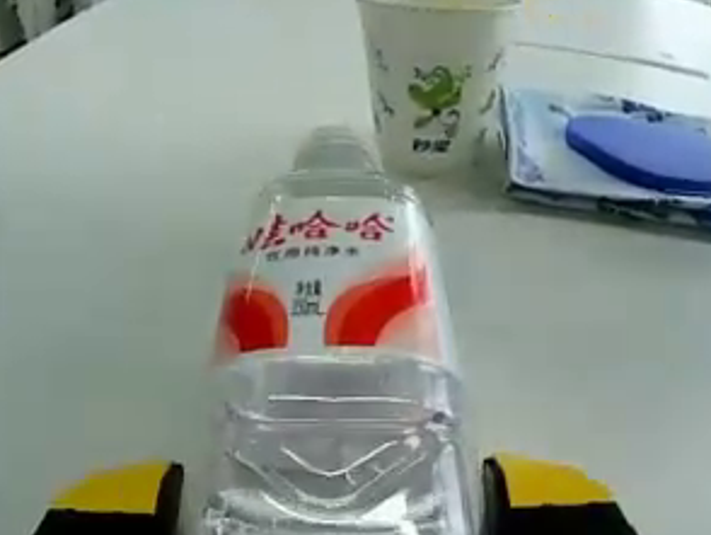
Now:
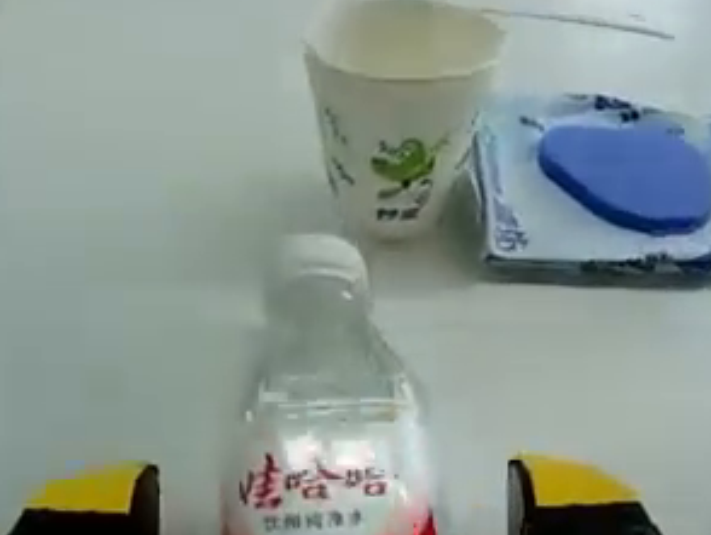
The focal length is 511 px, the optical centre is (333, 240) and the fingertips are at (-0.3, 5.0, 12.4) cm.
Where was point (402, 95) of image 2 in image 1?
[434, 23]
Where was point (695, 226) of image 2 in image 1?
out of view
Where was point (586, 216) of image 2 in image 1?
[606, 177]
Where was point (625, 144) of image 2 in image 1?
[646, 131]
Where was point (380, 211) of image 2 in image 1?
[416, 142]
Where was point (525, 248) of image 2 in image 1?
[544, 183]
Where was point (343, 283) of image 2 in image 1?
[372, 152]
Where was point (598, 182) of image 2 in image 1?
[617, 149]
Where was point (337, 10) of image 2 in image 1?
out of view
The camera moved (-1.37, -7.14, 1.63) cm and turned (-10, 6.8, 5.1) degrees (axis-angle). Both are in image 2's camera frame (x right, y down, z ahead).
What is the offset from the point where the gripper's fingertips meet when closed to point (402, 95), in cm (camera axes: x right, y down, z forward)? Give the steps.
Same point in image 1: (434, 23)
Lens distortion: too large to triangulate
Estimated depth ≈ 15.0 cm
Right of the camera ≈ 2.1 cm
Down from the camera ≈ -4.4 cm
Offset = (right, down, depth) - fingertips = (2.1, -4.4, 15.0) - (-0.3, 5.0, 12.4) = (2.4, -9.4, 2.6) cm
If I closed now, would that point be between the fingertips? no
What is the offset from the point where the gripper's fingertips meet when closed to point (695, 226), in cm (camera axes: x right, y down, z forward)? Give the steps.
Same point in image 1: out of view, so can't triangulate
Estimated depth ≈ 20.6 cm
Right of the camera ≈ 17.9 cm
Down from the camera ≈ -0.7 cm
Offset = (right, down, depth) - fingertips = (17.9, -0.7, 20.6) - (-0.3, 5.0, 12.4) = (18.2, -5.7, 8.2) cm
If I closed now, would that point be between the fingertips? no
